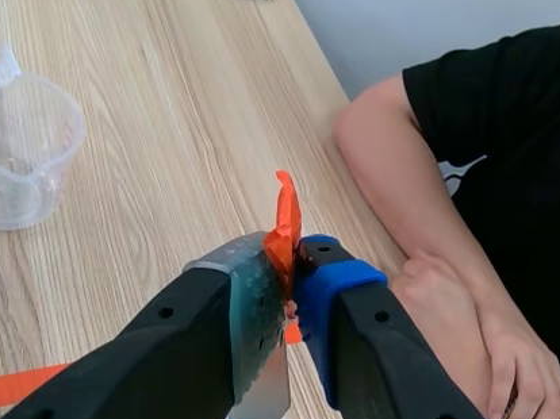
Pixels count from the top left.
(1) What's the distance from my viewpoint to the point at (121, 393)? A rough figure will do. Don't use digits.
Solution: three inches
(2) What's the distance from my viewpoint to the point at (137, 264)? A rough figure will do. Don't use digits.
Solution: seventeen inches
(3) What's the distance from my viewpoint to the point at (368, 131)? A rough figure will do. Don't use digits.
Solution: twenty-three inches
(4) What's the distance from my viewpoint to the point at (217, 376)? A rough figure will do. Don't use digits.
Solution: four inches
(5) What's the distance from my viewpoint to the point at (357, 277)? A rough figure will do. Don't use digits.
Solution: four inches
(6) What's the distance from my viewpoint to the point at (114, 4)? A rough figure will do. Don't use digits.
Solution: twenty-five inches
